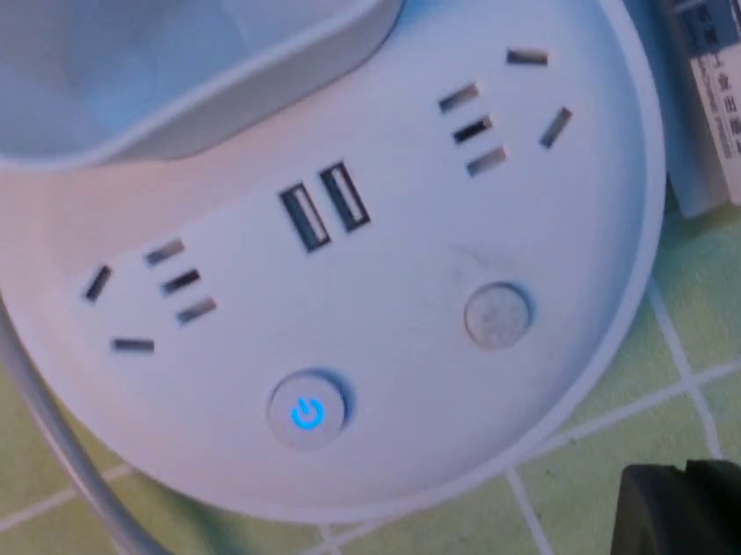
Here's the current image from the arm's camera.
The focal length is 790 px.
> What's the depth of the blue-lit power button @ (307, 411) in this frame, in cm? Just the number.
15.8
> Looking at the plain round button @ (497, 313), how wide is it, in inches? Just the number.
0.5
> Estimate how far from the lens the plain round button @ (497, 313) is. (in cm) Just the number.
15.4
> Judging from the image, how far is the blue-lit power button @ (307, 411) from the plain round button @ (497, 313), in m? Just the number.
0.042
